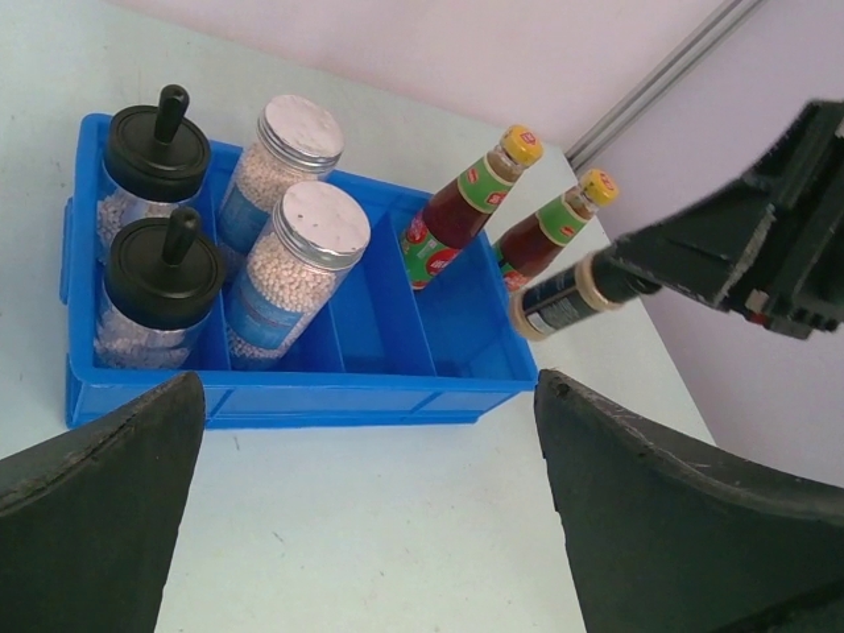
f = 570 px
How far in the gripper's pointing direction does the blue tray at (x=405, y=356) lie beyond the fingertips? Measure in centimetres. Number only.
19.6
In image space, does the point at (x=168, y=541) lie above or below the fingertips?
below
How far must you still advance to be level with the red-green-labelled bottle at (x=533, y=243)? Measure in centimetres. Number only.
30.1
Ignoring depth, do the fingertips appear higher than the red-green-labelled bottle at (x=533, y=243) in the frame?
no
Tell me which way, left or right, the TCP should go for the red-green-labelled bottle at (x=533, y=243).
right
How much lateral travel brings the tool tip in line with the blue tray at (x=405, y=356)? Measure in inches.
1.1 to the right
